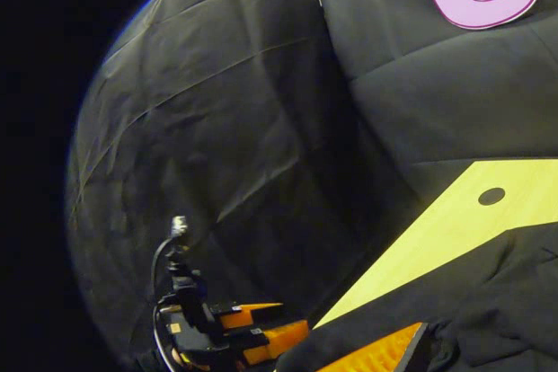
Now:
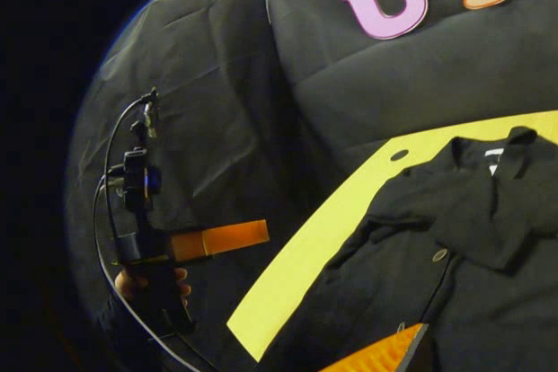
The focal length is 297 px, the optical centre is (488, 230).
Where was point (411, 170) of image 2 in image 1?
[520, 236]
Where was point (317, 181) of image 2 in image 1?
[378, 198]
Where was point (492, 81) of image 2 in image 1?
out of view
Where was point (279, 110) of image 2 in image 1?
[332, 110]
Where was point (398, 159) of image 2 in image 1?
[491, 203]
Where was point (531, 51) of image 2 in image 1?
out of view
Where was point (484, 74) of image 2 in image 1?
out of view
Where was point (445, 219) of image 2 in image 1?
out of view
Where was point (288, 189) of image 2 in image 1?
[342, 209]
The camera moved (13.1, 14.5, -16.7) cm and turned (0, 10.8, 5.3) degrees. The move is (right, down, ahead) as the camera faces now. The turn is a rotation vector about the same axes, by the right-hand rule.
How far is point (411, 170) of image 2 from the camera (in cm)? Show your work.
In image 1: (520, 236)
Lens distortion: too large to triangulate
Depth by eye ≈ 57.2 cm
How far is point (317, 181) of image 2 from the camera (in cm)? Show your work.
In image 1: (378, 198)
Lens distortion: too large to triangulate
Depth by eye ≈ 103.6 cm
